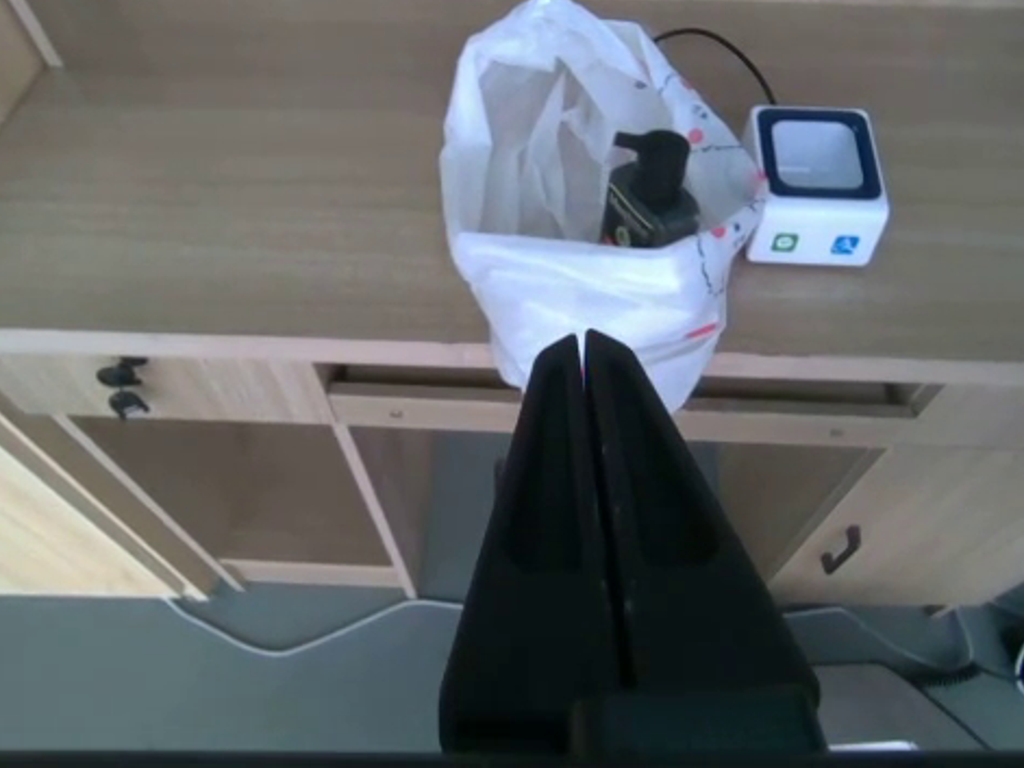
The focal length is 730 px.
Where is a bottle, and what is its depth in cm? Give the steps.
Pixel: (653, 209)
Edge pixels: (607, 189), (685, 189)
Size in the image = 685 - 607 = 78 px
Physical size ≈ 5.2 cm
Distance = focal length * physical size / size in the image = 730 * 5.2 / 78 = 48.7 cm
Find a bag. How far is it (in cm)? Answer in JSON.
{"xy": [566, 81], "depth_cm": 66.0}
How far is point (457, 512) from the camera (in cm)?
126.2
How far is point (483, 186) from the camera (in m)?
0.61
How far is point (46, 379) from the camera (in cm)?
62.9
